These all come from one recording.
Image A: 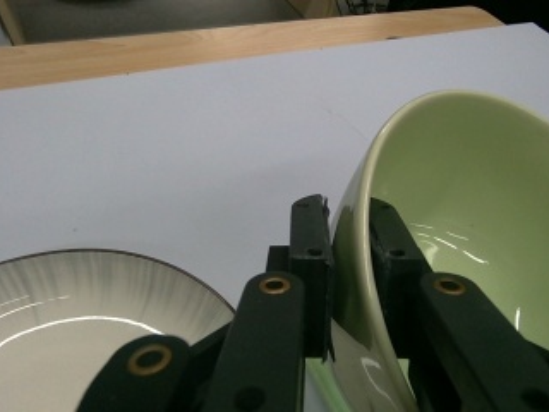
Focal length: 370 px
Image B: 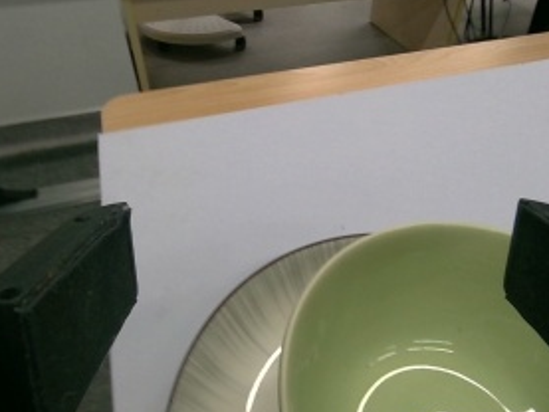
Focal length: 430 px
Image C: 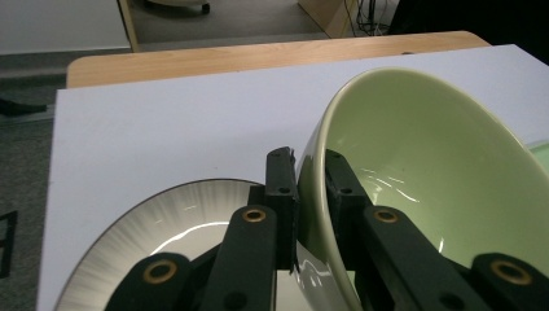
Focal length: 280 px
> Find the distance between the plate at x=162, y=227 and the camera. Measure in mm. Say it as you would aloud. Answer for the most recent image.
two hundred ten millimetres
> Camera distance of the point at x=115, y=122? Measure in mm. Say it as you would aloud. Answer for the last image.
two hundred eighty-five millimetres
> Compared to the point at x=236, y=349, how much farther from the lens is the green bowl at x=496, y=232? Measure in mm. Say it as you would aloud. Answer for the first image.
seventy-seven millimetres
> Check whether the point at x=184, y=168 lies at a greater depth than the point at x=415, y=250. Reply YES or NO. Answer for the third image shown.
YES
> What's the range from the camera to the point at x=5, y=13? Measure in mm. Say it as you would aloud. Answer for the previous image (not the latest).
one thousand forty-two millimetres
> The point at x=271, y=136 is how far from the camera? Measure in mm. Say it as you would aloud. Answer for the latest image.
three hundred six millimetres
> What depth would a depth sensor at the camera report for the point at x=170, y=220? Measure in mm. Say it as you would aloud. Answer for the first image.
two hundred forty-three millimetres
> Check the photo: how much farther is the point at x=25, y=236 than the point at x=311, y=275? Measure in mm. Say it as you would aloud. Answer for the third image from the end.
one hundred forty-eight millimetres
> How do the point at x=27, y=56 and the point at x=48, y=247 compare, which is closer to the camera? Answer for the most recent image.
the point at x=48, y=247
